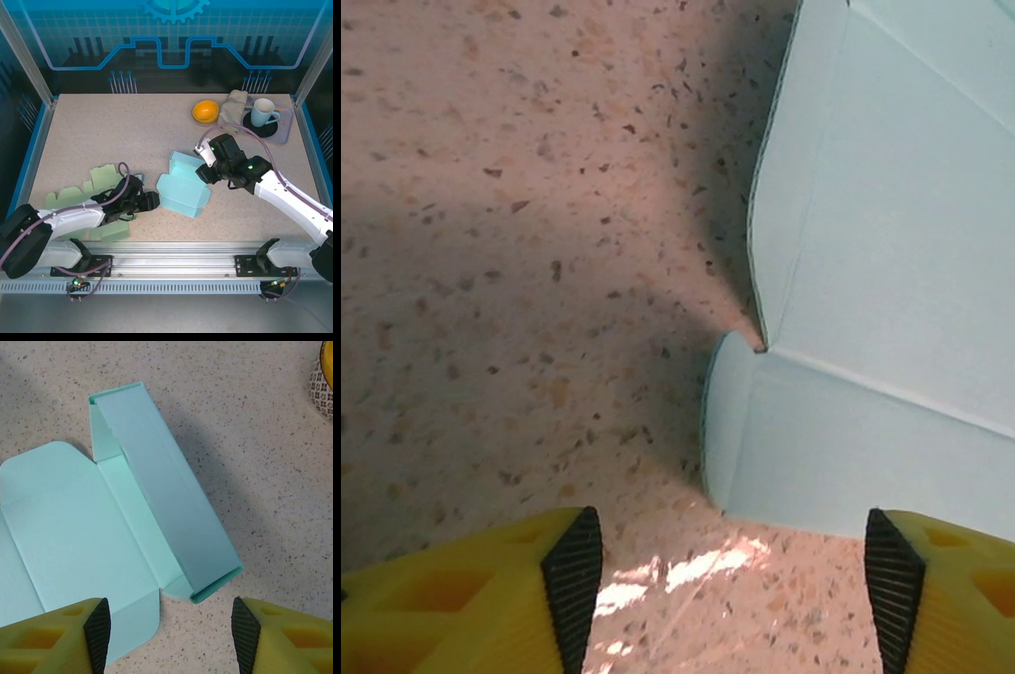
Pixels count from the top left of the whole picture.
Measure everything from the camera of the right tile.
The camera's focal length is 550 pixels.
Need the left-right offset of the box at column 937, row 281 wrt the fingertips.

right 6.2 centimeters

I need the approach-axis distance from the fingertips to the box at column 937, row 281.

around 9.0 centimeters

